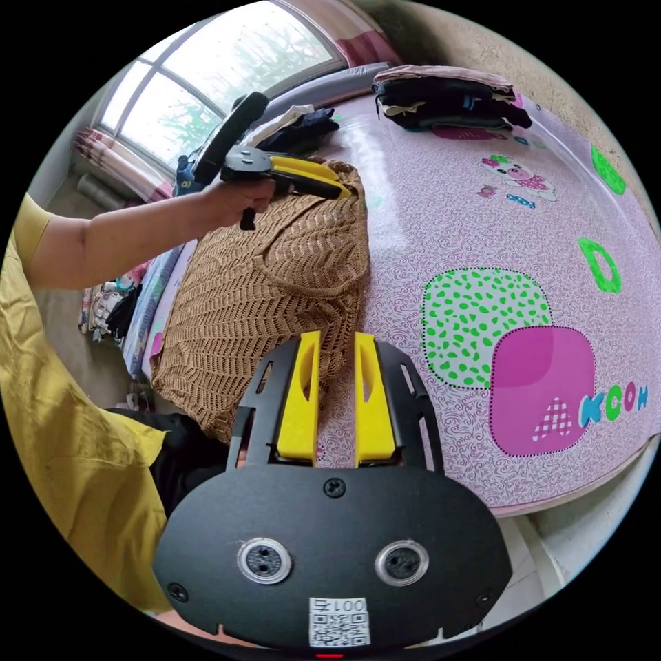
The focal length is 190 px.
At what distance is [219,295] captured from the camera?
14.71 inches

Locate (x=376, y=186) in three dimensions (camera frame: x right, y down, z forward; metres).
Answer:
(0.078, -0.265, 0.278)

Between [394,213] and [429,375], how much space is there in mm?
229

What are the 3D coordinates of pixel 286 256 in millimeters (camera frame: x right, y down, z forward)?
(-80, -137, 311)

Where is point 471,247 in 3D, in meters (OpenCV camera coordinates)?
(0.167, -0.107, 0.183)

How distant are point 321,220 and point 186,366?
41.8 centimetres

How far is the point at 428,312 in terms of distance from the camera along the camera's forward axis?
0.19m

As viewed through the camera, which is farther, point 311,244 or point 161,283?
point 161,283

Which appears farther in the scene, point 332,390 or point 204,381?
point 204,381

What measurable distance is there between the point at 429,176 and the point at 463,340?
28.6 cm

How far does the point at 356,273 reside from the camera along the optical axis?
0.24 metres

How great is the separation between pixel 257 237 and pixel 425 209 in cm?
33.2

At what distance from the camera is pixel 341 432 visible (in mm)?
194

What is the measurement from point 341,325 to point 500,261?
0.21 m

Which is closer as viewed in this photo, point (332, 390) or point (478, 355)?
point (478, 355)

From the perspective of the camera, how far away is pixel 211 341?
338 mm

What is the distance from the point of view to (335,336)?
0.735 ft

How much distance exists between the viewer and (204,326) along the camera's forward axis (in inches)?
14.53

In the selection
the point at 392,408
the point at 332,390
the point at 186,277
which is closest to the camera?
the point at 392,408

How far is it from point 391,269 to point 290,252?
177 mm

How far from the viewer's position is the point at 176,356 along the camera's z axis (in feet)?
1.36

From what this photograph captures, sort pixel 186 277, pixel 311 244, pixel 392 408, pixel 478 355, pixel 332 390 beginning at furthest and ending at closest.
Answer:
pixel 186 277
pixel 311 244
pixel 332 390
pixel 478 355
pixel 392 408

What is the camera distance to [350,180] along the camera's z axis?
11.51 inches
